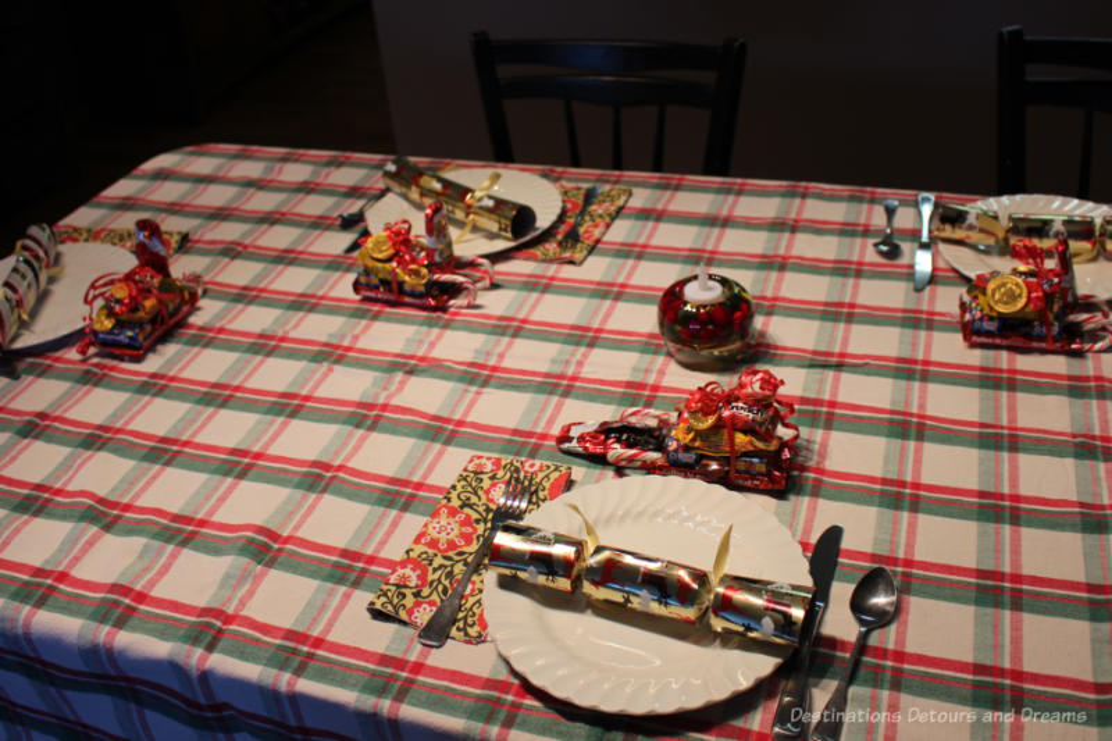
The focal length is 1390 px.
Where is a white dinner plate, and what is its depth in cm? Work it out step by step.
Location: (628, 637)
Edge pixels: (512, 665), (784, 528)
Size in pixels = √((784 - 512)² + (665 - 528)²) = 305 px
True size ≈ 24.4 cm
Depth = focal length · true size / size in pixels = 1390 · 24.4 / 305 = 111.2 cm
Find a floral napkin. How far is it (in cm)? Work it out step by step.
Location: (460, 542)
Edge pixels: (399, 619), (524, 460)
Size in pixels = √((524 - 399)² + (619 - 460)²) = 202 px
True size ≈ 17.7 cm
Depth = focal length · true size / size in pixels = 1390 · 17.7 / 202 = 121.8 cm
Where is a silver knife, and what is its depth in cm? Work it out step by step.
Location: (806, 640)
Edge pixels: (784, 737), (834, 526)
Size in pixels = √((834 - 784)² + (737 - 526)²) = 217 px
True size ≈ 16.7 cm
Depth = focal length · true size / size in pixels = 1390 · 16.7 / 217 = 107.0 cm
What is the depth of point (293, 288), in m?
1.623
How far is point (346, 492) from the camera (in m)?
1.291
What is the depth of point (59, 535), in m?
1.272
